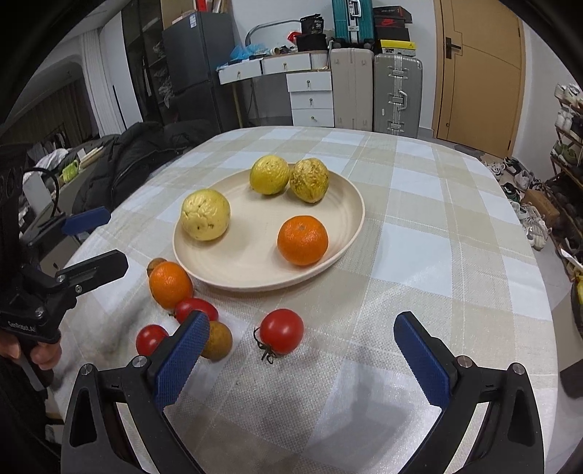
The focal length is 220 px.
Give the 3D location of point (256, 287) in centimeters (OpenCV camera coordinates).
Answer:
(-3.1, 2.3, 15.0)

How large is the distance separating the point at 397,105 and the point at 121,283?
180.7 centimetres

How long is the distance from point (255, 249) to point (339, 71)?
1732mm

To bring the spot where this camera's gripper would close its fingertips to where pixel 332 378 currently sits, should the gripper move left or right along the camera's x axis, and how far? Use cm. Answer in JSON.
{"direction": "right", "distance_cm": 1.9}

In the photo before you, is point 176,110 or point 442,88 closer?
point 442,88

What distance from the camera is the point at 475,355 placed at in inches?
4.57

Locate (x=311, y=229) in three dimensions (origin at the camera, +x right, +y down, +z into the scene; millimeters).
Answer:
(7, -18, 175)

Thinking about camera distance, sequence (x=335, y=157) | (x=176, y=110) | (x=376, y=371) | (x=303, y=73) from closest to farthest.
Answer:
(x=376, y=371)
(x=335, y=157)
(x=303, y=73)
(x=176, y=110)

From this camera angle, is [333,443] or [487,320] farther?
[487,320]

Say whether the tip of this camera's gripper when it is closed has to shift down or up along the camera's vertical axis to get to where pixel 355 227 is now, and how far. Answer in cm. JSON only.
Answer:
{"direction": "up", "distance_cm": 5.9}

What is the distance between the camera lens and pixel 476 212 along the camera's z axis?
224 millimetres

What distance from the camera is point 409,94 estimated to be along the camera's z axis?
46.36 inches

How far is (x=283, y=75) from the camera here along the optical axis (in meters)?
1.519

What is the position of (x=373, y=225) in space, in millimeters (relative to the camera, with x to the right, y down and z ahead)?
(74, -29, 223)

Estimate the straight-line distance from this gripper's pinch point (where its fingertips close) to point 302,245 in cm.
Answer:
5.9

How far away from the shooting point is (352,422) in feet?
0.343

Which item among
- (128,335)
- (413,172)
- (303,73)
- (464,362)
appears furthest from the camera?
(303,73)

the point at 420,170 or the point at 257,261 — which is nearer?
the point at 257,261

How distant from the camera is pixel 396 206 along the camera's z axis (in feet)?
0.791

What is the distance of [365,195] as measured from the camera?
262 millimetres

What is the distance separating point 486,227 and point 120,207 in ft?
2.002

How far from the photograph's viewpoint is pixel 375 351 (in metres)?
0.136

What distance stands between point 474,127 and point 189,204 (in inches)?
104.60

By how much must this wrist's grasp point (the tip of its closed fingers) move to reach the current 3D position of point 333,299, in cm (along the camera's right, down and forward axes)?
(2.3, -0.1, 3.9)

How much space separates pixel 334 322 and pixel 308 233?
6.9 centimetres

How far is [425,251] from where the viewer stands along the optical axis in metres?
0.191

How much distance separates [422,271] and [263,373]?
0.499ft
